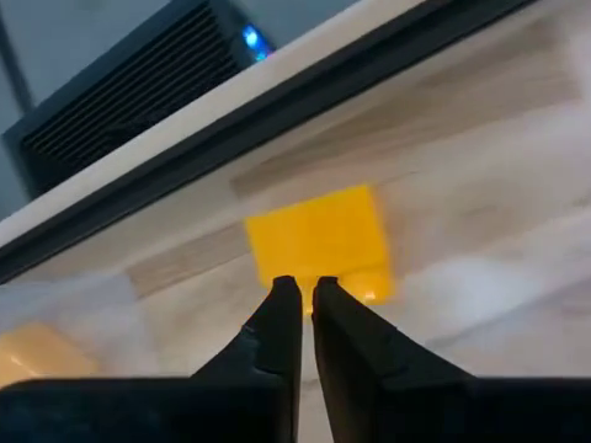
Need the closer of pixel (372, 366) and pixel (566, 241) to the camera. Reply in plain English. That would be pixel (372, 366).
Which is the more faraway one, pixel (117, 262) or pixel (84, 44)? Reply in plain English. Farther: pixel (84, 44)
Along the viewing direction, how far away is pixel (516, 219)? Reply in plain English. It's roughly 19.8 centimetres from the lens.
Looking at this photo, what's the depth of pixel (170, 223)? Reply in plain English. Depth: 24.6 centimetres.
